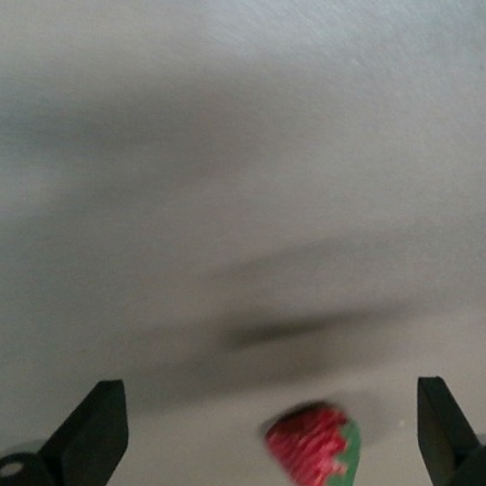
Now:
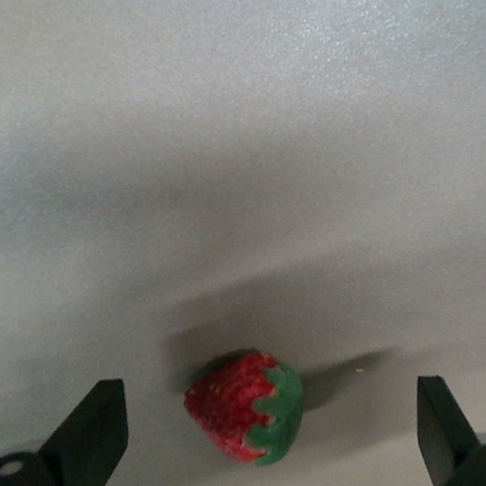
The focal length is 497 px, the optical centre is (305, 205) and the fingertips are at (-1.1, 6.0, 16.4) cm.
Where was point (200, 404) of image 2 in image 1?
[284, 451]
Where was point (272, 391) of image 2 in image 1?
[345, 445]
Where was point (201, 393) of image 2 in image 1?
[286, 440]
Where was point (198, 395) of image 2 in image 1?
[283, 442]
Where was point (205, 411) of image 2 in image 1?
[289, 458]
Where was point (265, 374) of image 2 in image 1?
[339, 429]
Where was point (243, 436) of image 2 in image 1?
[322, 484]
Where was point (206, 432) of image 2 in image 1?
[285, 474]
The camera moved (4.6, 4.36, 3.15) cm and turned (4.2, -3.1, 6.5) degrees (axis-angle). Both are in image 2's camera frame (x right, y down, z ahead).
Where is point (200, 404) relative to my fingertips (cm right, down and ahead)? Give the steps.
Match in image 1: (284, 451)
Lens distortion: small
With the camera's turn undone = (284, 451) rotated by (-4.2, 3.1, -6.5) degrees = (342, 498)
Disparity in x = 342 - 200 = 142 px
Pixels from centre = 342 - 305 = 37 px
Depth = (focal length × move right - pixels from centre × move ahead) / disparity = (497 × 4.6 - 37 × 3.15) / 142 = (2286.2 - 116.55) / 142 = 2169.65 / 142 = 15.3 cm
Right of the camera = (x - centre x) × depth / focal length = (200 - 305) × 15.3 / 497 = -3.2 cm
Down from the camera = (y - centre y) × depth / focal length = (404 - 205) × 15.3 / 497 = 6.1 cm
From the fingertips = (right, down, depth) - fingertips = (-3.2, 6.1, 15.3) - (-1.1, 6.0, 16.4) = (-2.1, 0.1, -1.1) cm
Between the fingers? maybe
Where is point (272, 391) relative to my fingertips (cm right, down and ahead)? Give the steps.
Match in image 1: (345, 445)
Lens distortion: small
With the camera's turn undone = (345, 445) rotated by (-4.2, 3.1, -6.5) degrees = (405, 486)
Disparity in x = 405 - 272 = 133 px
Pixels from centre = 405 - 305 = 100 px
Depth = (focal length × move right - pixels from centre × move ahead) / disparity = (497 × 4.6 - 100 × 3.15) / 133 = (2286.2 - 315) / 133 = 1971.2 / 133 = 14.8 cm
Right of the camera = (x - centre x) × depth / focal length = (272 - 305) × 14.8 / 497 = -1.0 cm
Down from the camera = (y - centre y) × depth / focal length = (391 - 205) × 14.8 / 497 = 5.5 cm
From the fingertips = (right, down, depth) - fingertips = (-1.0, 5.5, 14.8) - (-1.1, 6.0, 16.4) = (0.1, -0.5, -1.6) cm
Between the fingers? yes
